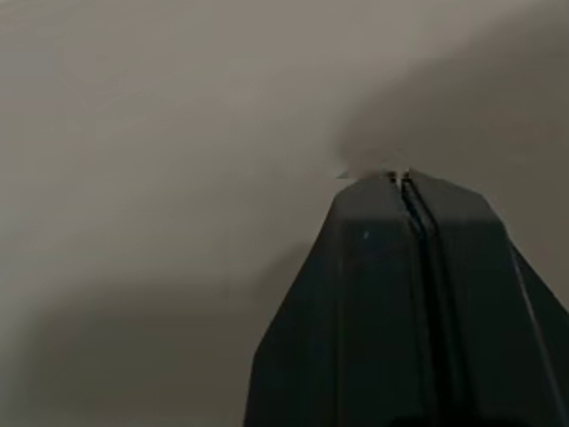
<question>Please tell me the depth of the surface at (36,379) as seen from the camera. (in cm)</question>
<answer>10.2 cm</answer>
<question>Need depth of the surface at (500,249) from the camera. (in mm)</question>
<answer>72 mm</answer>
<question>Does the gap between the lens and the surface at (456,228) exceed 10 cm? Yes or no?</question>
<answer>No</answer>
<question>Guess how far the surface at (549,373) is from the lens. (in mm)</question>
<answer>62 mm</answer>
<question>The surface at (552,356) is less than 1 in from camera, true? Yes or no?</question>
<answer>No</answer>
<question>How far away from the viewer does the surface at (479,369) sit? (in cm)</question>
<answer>6.1 cm</answer>
